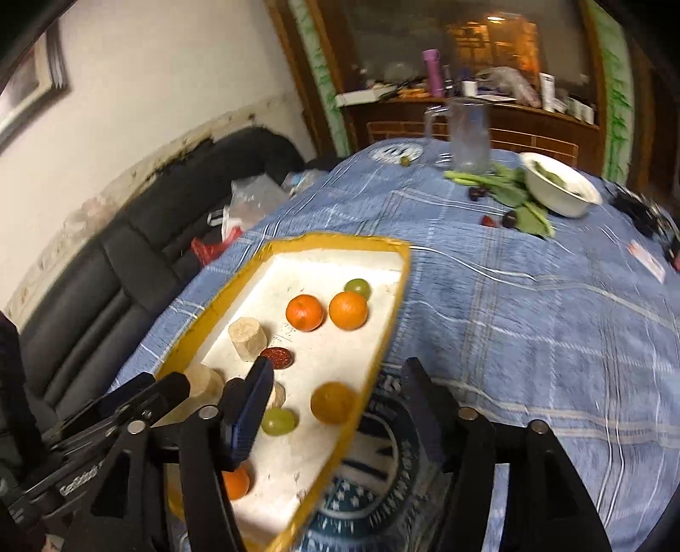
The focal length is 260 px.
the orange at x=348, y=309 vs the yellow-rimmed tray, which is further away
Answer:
The orange.
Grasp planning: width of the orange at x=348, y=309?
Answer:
Approx. 0.035 metres.
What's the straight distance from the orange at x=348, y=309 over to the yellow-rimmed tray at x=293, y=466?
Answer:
Approx. 0.138 metres.
